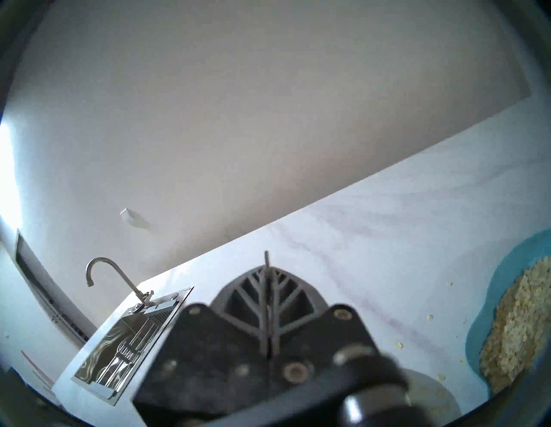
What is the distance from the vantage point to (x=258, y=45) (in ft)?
2.31

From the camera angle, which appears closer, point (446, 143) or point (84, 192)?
point (446, 143)

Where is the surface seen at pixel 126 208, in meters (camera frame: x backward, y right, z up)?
(-1.161, -0.861, 0.013)

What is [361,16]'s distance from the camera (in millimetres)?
597

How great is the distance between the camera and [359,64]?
673 mm

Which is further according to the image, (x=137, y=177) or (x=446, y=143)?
(x=137, y=177)

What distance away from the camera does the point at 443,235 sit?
0.32m

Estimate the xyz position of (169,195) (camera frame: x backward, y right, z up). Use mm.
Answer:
(-1065, -538, 79)

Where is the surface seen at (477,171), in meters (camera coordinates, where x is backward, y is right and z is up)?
(-0.389, 0.458, 0.088)

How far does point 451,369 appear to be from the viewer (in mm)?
163

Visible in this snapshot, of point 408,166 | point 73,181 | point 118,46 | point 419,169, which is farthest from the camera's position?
point 73,181

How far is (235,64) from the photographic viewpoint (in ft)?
2.45

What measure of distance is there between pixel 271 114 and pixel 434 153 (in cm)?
58.4

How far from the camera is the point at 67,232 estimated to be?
54.84 inches

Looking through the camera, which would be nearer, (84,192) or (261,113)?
(261,113)

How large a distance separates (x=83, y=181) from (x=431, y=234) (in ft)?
5.50

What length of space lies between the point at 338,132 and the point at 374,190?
12.29 inches

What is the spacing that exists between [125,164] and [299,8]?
42.12 inches

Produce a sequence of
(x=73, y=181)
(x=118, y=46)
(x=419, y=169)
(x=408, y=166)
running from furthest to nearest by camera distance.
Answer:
(x=73, y=181), (x=118, y=46), (x=408, y=166), (x=419, y=169)

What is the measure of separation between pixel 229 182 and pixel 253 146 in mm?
208

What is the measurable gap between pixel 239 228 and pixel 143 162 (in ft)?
1.95

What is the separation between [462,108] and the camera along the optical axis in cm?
64.9

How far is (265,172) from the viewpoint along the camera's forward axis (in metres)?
0.92
